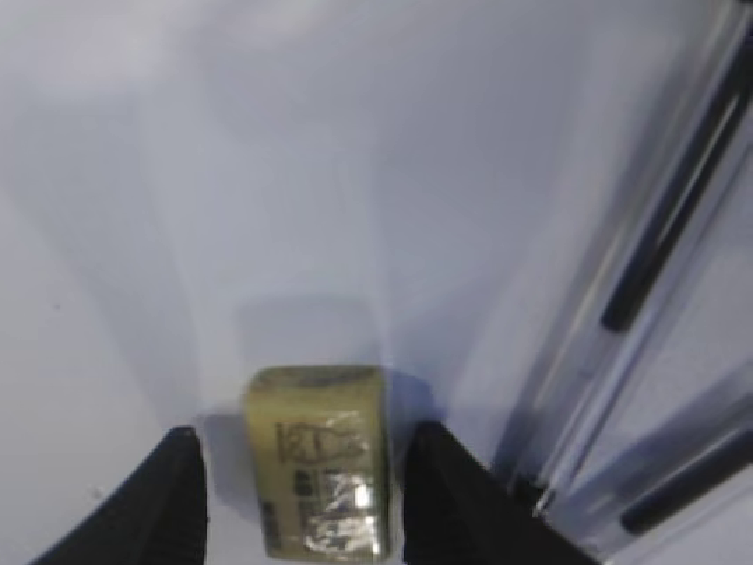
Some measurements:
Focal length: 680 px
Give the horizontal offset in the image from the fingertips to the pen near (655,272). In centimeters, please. 5.2 cm to the right
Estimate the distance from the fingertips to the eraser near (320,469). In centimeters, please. About 1.0 cm
